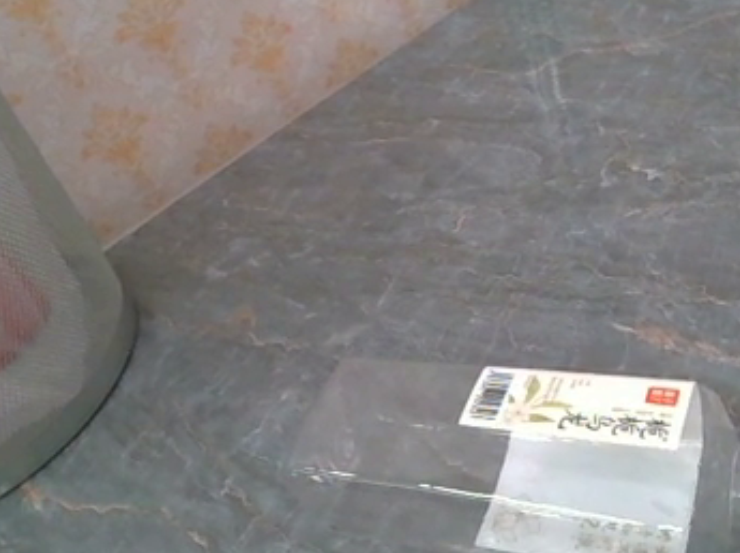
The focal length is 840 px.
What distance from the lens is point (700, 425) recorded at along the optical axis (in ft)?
0.91

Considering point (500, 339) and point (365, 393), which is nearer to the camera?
point (365, 393)

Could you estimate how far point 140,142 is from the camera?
2.279ft

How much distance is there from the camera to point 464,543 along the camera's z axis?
326 millimetres

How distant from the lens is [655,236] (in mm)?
423

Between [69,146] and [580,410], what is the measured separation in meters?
0.50

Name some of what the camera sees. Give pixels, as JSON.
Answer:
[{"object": "clear bottle", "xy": [578, 459]}]

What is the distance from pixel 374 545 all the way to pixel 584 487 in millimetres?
100

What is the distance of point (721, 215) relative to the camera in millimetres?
417

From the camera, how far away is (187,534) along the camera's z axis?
1.263 ft

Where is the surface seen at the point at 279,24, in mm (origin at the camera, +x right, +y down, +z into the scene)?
(-74, -209, 722)

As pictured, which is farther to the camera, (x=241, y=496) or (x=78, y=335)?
(x=78, y=335)

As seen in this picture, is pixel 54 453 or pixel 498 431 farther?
pixel 54 453

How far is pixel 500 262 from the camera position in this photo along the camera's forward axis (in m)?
0.45

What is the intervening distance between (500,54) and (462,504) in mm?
413

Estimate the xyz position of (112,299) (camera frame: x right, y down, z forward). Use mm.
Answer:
(-154, 14, 510)

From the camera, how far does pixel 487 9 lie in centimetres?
69.3

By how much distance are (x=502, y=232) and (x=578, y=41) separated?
207mm
